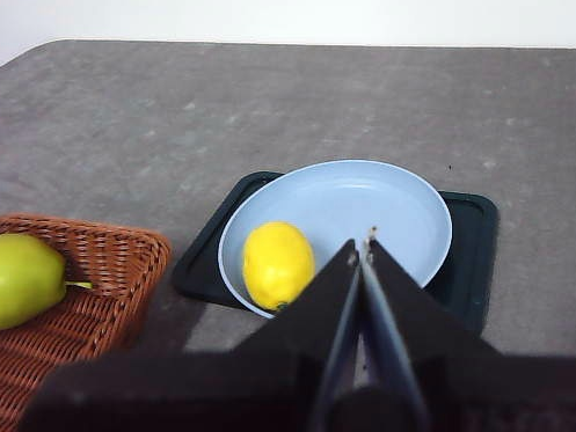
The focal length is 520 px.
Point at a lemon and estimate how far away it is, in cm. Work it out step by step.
Location: (278, 255)
Edges: (243, 265), (313, 265)
Apparent size = 313 - 243 = 70 px
True size ≈ 5.2 cm
Distance from the camera = focal length · true size / apparent size = 520 · 5.2 / 70 = 38.6 cm
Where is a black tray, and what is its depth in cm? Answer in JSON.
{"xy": [461, 282], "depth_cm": 42.2}
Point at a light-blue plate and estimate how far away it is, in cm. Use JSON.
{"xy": [337, 199], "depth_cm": 50.8}
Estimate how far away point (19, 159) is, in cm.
65.5
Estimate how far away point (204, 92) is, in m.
0.75
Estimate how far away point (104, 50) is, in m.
0.92
